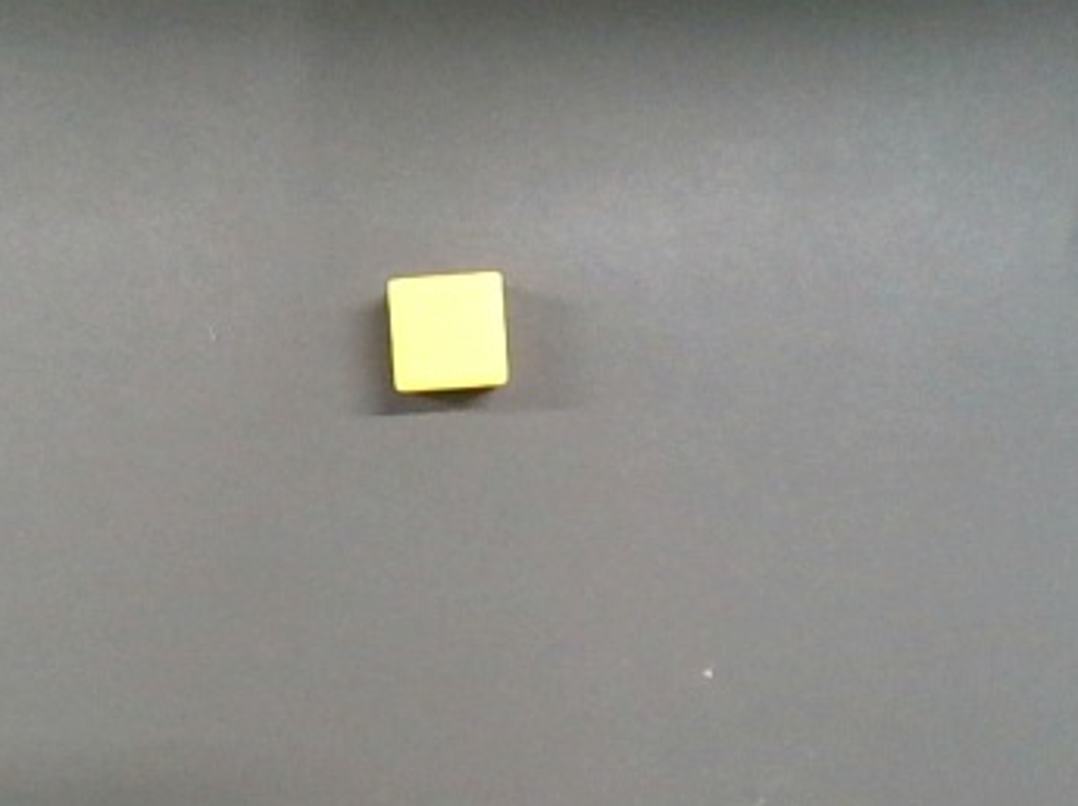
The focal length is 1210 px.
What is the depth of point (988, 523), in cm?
58.6
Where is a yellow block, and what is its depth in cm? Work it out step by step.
Pixel: (451, 332)
Endpoints: (444, 274), (452, 390)
Span in pixels = √((452 − 444)² + (390 − 274)²) = 116 px
Physical span ≈ 5.1 cm
Distance from the camera = focal length × physical span / span in pixels = 1210 × 5.1 / 116 = 53.2 cm
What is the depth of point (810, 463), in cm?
58.6
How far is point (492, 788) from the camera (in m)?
0.616
